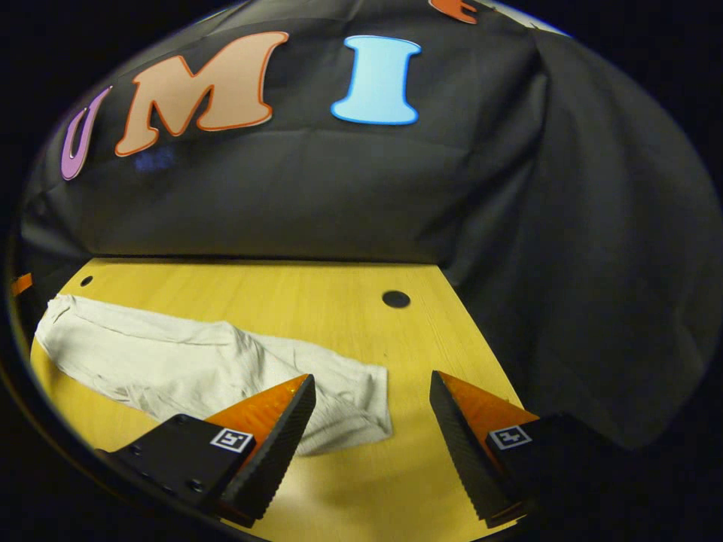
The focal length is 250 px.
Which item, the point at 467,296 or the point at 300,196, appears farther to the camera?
the point at 467,296

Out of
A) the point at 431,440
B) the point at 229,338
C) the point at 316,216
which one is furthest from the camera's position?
the point at 316,216

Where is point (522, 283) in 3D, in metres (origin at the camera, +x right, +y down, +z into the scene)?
(0.374, 0.031, 0.471)

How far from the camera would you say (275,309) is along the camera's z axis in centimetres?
36.9

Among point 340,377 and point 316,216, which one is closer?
point 340,377

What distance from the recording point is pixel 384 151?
0.34 metres

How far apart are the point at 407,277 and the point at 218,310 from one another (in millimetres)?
378

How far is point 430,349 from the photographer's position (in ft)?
1.11

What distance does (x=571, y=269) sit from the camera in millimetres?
355

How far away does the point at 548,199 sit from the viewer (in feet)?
1.26

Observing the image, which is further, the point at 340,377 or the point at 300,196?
the point at 300,196

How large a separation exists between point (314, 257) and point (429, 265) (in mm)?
270

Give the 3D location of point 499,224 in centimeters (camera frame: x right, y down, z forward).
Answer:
(29.9, -11.7, 45.3)

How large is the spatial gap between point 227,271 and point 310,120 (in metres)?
0.35

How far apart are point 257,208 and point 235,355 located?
282 mm

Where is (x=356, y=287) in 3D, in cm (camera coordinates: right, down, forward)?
(-0.9, 3.5, 45.7)

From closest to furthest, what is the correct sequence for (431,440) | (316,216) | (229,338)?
(431,440), (229,338), (316,216)

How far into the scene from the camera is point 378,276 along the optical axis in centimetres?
49.9

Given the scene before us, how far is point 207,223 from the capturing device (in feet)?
1.30

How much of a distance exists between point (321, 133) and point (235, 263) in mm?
342

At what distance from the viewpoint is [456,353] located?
0.34 metres

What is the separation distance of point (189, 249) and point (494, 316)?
745mm

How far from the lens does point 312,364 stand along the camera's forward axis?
0.939 feet
